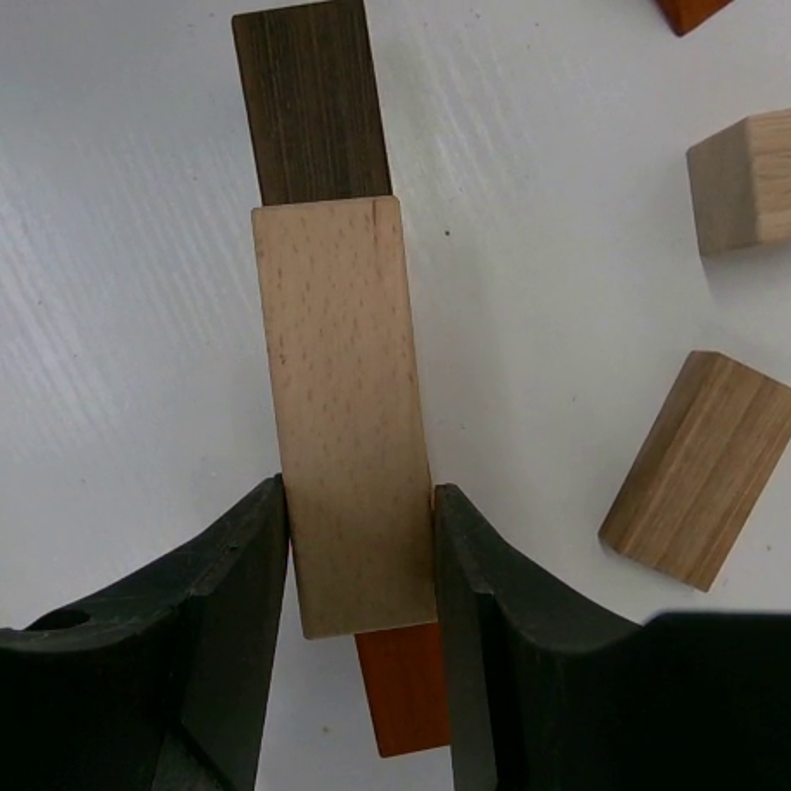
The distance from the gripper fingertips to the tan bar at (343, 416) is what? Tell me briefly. It's 0.9 inches.
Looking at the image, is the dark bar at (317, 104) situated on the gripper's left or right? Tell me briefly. I'd say left.
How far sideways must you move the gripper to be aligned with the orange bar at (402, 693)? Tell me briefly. Looks like 0.4 inches right.
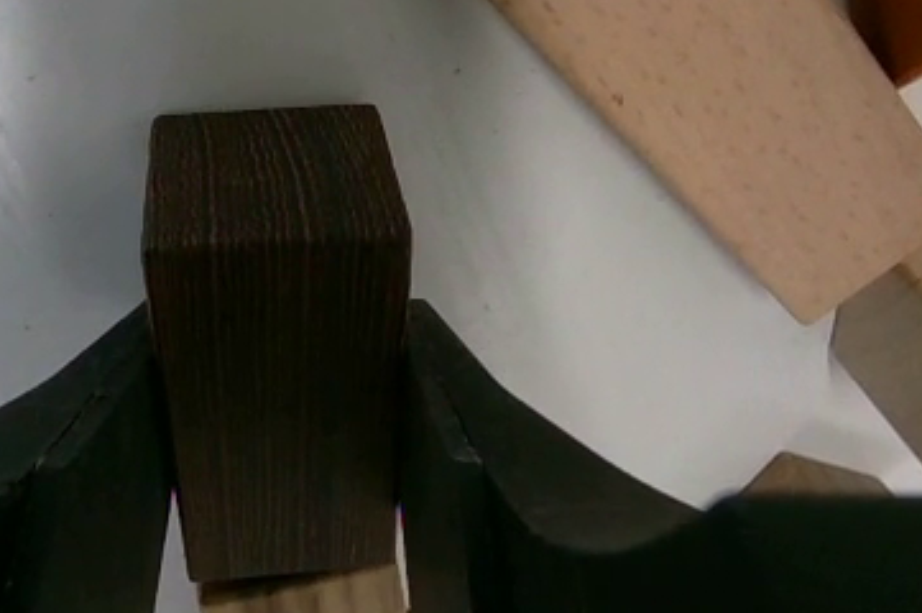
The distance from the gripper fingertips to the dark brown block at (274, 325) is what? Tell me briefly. It's 1.4 inches.
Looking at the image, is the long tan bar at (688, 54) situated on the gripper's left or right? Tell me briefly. I'd say right.
